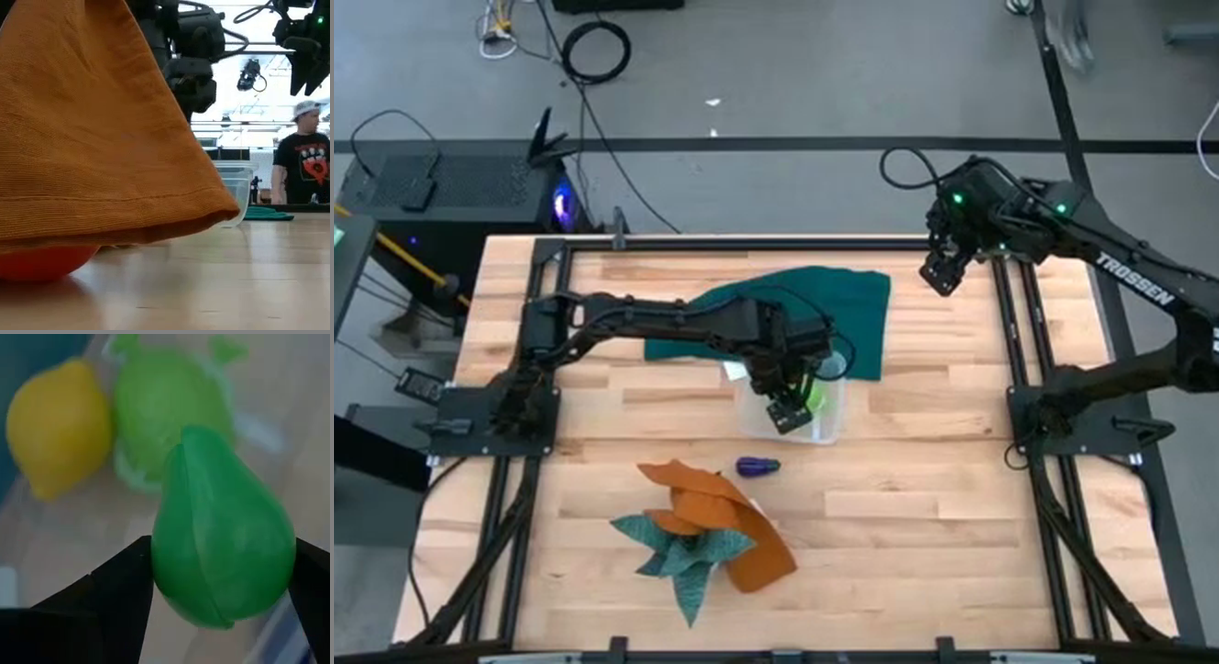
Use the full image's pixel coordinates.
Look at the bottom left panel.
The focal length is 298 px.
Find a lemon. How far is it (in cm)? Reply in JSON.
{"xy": [59, 424], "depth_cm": 11.7}
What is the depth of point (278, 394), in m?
0.174
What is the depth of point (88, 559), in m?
0.170
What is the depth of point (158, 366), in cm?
12.2
